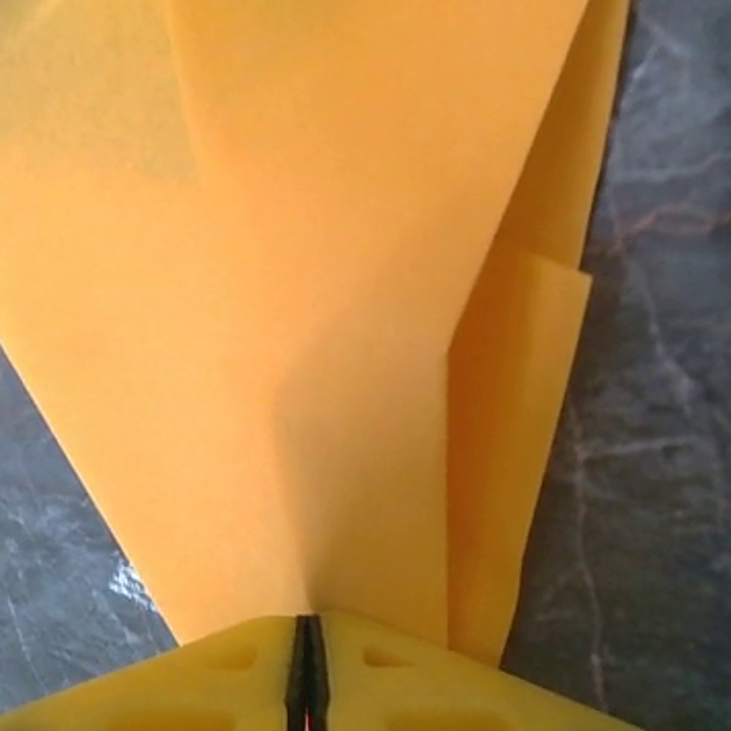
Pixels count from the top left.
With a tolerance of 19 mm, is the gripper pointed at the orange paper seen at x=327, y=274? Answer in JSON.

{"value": false}

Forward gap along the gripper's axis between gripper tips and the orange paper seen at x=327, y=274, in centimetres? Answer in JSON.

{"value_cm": 0.5}

